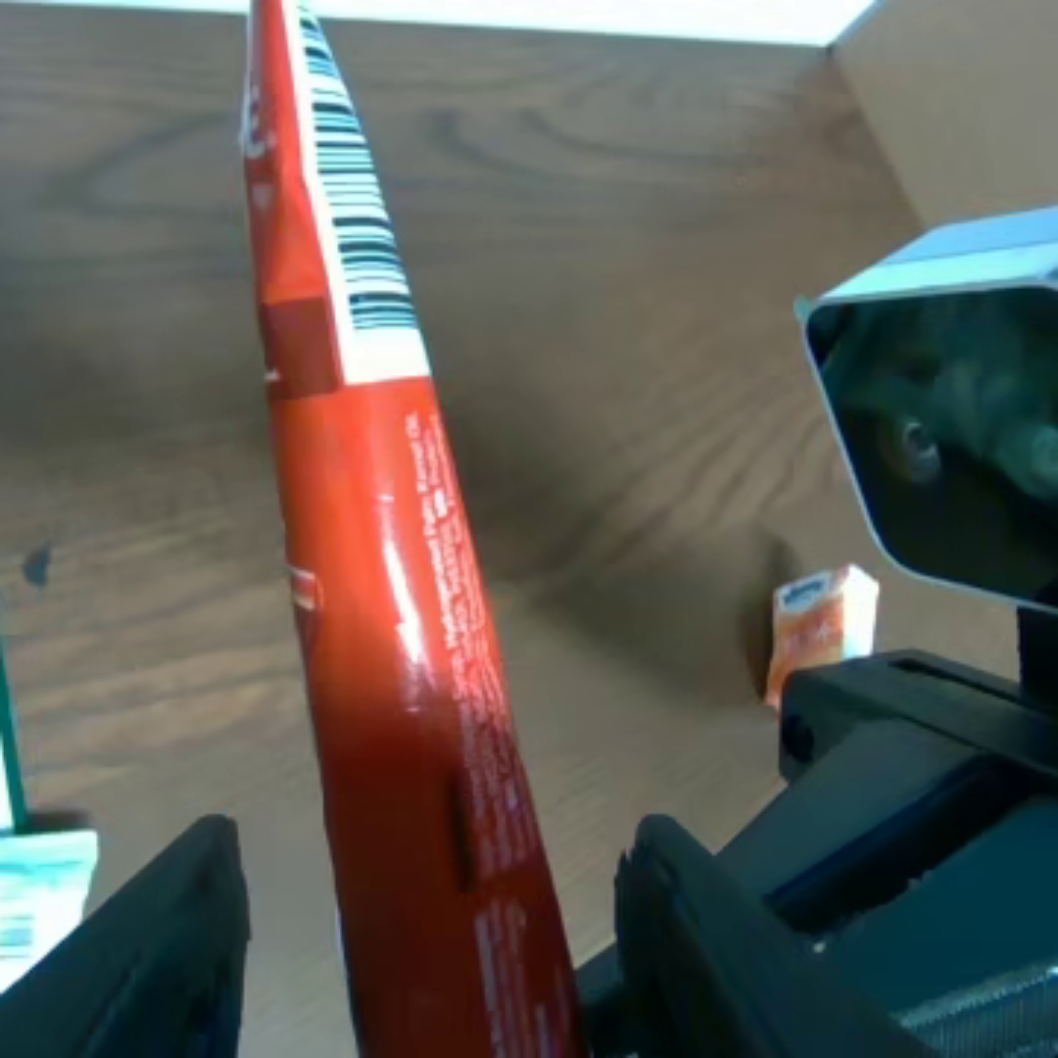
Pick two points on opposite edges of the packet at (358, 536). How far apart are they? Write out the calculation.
True span ≈ 1.5 cm
Opposite edges: (285, 548), (465, 520)
Apparent span = √((465 - 285)² + (548 - 520)²) = 182 px
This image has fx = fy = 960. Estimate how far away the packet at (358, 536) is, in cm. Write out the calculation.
Depth = focal length × true span / apparent span = 960 × 1.5 / 182 = 7.9 cm
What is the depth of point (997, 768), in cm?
11.6
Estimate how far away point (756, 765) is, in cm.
50.0
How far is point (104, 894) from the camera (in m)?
0.334
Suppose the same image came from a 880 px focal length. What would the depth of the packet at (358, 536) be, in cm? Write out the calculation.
Depth = focal length × true span / apparent span = 880 × 1.5 / 182 = 7.3 cm
